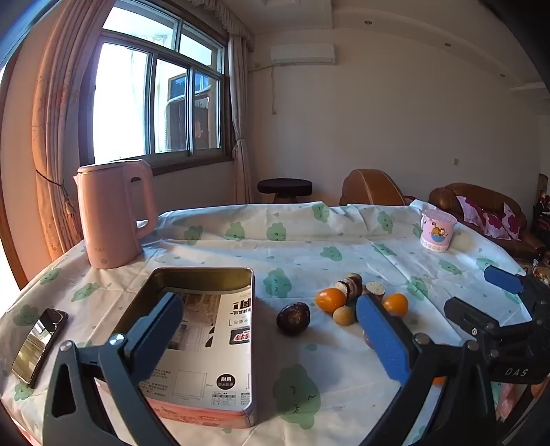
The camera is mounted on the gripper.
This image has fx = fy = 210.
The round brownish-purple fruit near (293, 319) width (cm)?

4.0 cm

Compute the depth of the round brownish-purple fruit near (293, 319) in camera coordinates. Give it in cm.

22.7 cm

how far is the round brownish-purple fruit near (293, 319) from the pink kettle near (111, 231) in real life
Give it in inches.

14.8 in

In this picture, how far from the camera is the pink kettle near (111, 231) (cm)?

33.8 cm

